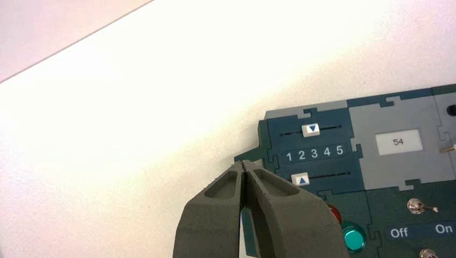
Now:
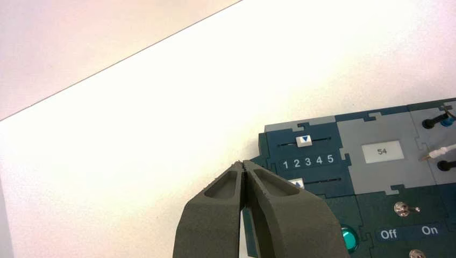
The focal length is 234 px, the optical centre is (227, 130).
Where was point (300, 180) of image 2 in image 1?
[305, 174]
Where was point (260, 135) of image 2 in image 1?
[260, 122]
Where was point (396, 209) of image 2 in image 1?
[409, 206]
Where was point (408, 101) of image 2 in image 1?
[427, 80]
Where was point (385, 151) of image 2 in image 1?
[401, 141]
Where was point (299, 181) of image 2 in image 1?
[303, 177]
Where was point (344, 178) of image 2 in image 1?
[354, 172]
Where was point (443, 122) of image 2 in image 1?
out of view
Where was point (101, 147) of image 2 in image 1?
[85, 132]
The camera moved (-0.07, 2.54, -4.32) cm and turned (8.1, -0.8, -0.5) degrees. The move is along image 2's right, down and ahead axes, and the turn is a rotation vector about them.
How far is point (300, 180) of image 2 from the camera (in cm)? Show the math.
In image 1: (305, 174)
Lens distortion: small
Without the rotation = (305, 174) rotated by (-8.1, 0.8, 0.5) degrees = (311, 210)
Parallax in y = 210 − 180 = 30 px
Pixels from centre = 210 − 130 = 80 px
Depth = (focal length × move down − pixels from centre × move ahead) / parallax = (234 × 2.54 − 80 × (-4.32)) / 30 = (594.36 − (-345.6)) / 30 = 939.96 / 30 = 31.3 cm
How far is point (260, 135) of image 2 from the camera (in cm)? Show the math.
In image 1: (260, 122)
Lens distortion: small
Without the rotation = (260, 122) rotated by (-8.1, 0.8, 0.5) degrees = (263, 156)
Parallax in y = 156 − 135 = 21 px
Pixels from centre = 156 − 130 = 26 px
Depth = (focal length × move down − pixels from centre × move ahead) / parallax = (234 × 2.54 − 26 × (-4.32)) / 21 = (594.36 − (-112.32)) / 21 = 706.68 / 21 = 33.7 cm
